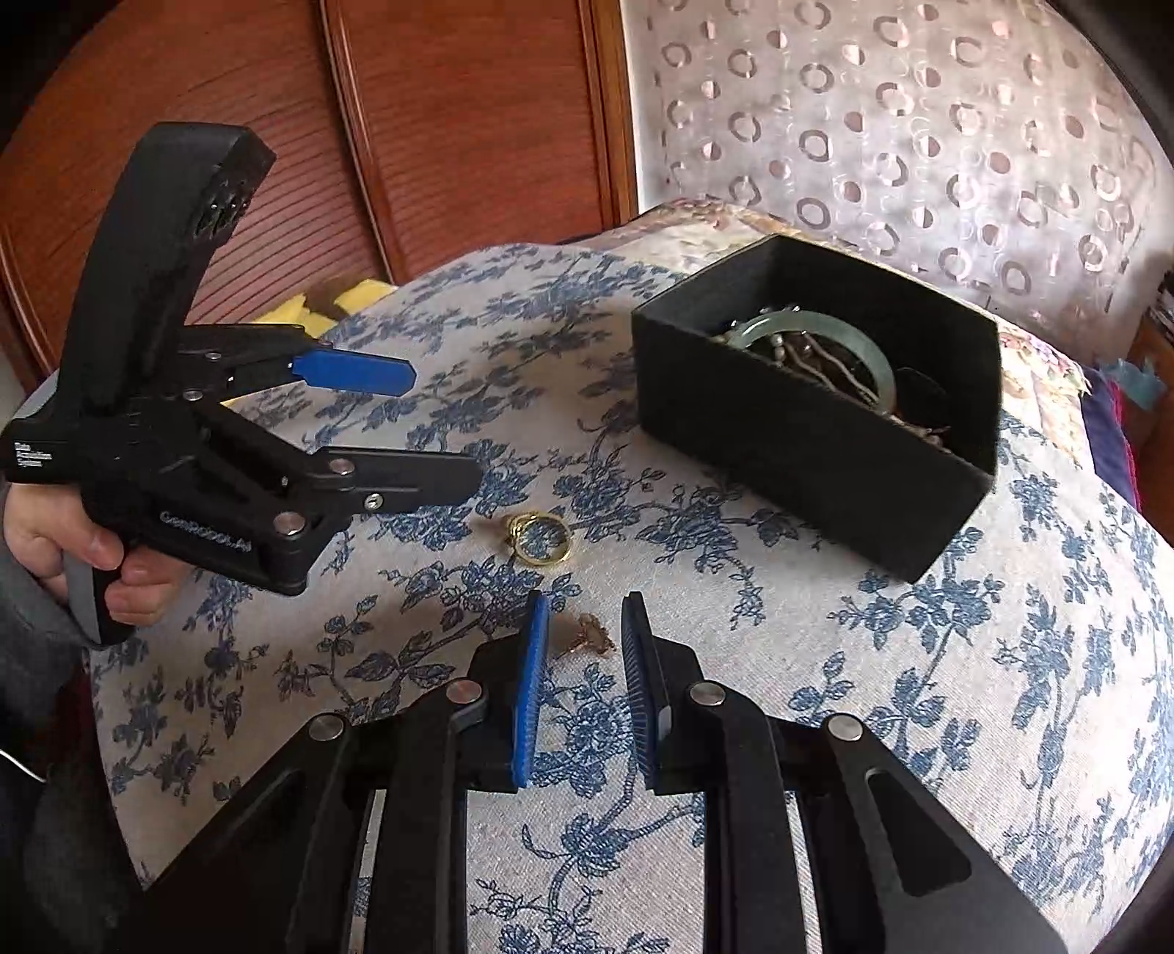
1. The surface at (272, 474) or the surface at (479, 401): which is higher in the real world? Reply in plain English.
It's the surface at (272, 474).
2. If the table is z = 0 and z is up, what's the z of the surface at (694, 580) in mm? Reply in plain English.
It's 0 mm up.
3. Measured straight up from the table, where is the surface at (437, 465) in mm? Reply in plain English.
It's 40 mm up.
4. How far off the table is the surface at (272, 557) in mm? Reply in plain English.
Its height is 67 mm.
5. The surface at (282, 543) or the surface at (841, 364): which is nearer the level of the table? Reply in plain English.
It's the surface at (841, 364).
